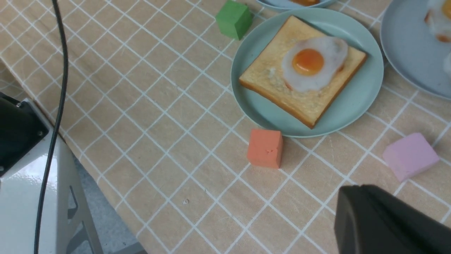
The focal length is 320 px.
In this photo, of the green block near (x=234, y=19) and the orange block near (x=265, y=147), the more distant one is the green block.
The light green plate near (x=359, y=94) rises 1.7 cm from the work surface.
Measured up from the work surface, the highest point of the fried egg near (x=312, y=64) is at 2.7 cm.
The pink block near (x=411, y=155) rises 3.4 cm from the work surface.
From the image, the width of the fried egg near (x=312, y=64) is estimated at 7.6 cm.
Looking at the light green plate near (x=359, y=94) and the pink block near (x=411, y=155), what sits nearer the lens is the pink block.
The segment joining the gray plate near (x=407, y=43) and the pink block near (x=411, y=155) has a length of 16.2 cm.
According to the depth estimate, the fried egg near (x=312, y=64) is 39.6 cm from the camera.
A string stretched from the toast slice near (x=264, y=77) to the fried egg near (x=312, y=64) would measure 6.2 cm.
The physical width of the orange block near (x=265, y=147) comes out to 3.8 cm.
